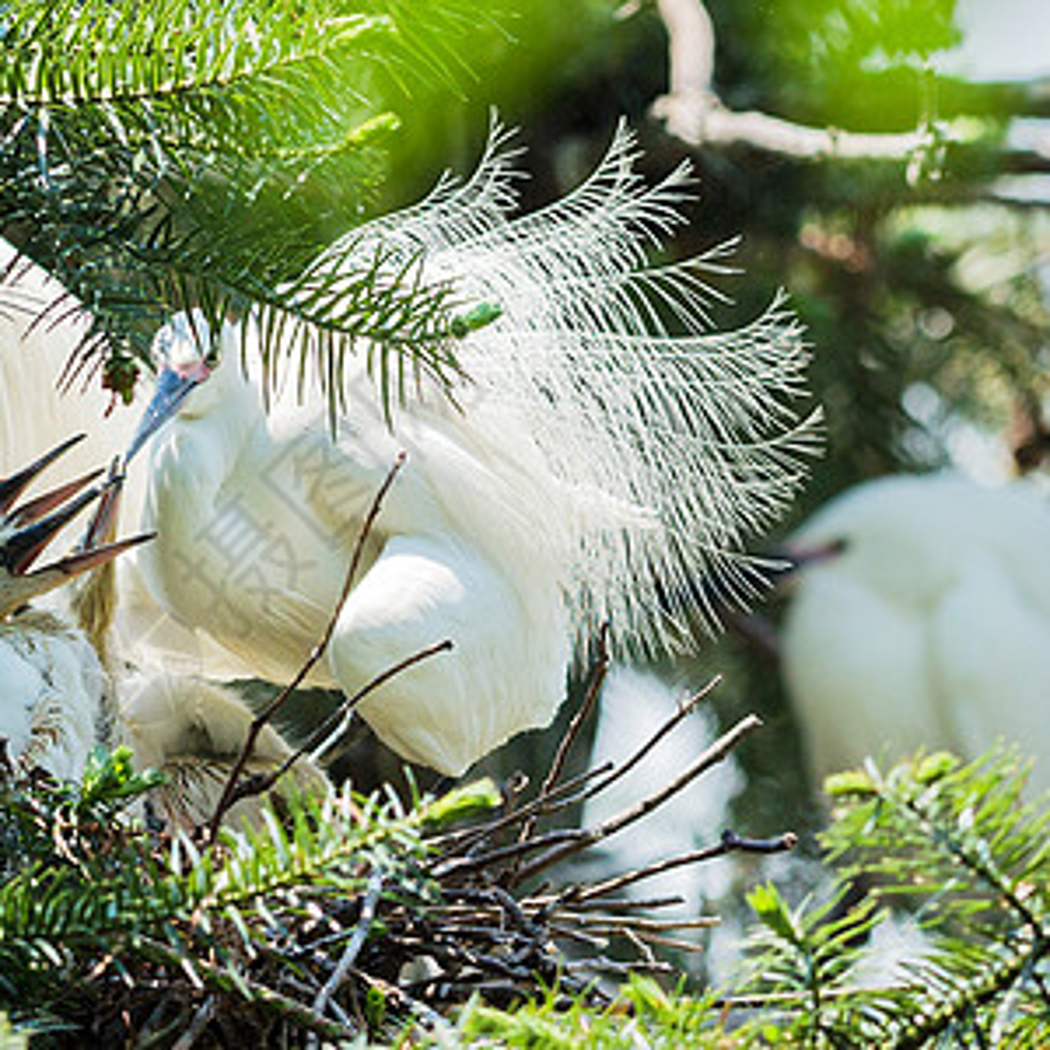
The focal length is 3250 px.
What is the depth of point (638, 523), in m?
2.136
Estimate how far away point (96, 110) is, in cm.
141.3
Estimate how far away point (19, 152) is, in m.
1.461
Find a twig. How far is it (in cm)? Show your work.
Pixel: (309, 659)
Endpoints: (208, 838), (404, 456)
Apparent span = √((404 - 208)² + (838 - 456)²) = 429 px
Physical span ≈ 22.5 cm
Distance = focal length · physical span / apparent span = 3250 · 22.5 / 429 = 170.5 cm
